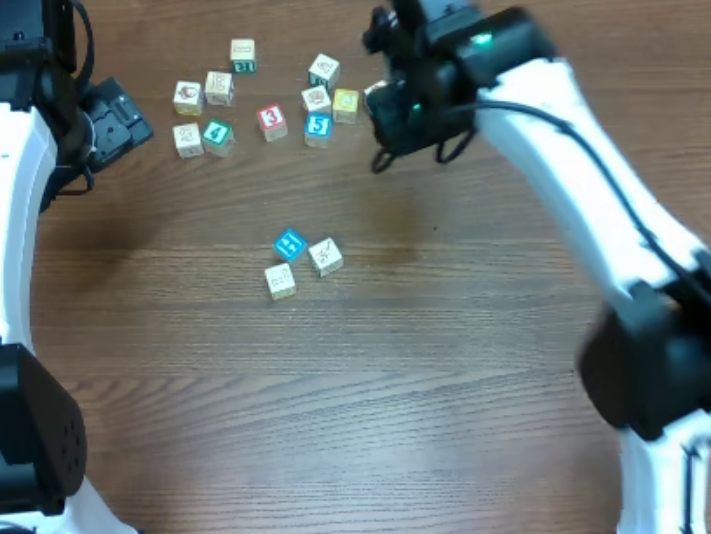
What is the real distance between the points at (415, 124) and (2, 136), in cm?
36.4
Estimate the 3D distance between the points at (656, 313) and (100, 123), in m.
0.504
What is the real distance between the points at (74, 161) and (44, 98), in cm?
14.7
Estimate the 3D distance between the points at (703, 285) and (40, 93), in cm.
46.2
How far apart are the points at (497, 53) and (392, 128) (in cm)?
18.8
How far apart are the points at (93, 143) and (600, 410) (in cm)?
47.6
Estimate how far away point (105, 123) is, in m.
0.725
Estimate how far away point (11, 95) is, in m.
0.527
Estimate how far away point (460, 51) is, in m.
0.577
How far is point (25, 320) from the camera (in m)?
0.488
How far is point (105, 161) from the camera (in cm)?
72.9
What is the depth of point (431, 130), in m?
0.729
